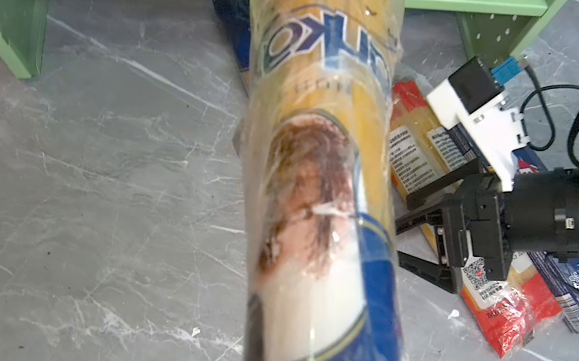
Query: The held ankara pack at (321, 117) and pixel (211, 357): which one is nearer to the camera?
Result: the held ankara pack at (321, 117)
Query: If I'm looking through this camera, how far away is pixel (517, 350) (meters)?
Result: around 0.368m
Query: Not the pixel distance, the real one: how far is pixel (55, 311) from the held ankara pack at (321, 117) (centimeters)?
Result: around 34.5cm
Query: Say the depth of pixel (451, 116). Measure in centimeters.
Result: around 29.8cm
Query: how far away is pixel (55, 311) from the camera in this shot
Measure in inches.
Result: around 13.7in
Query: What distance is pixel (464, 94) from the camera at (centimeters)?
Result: around 29.1cm
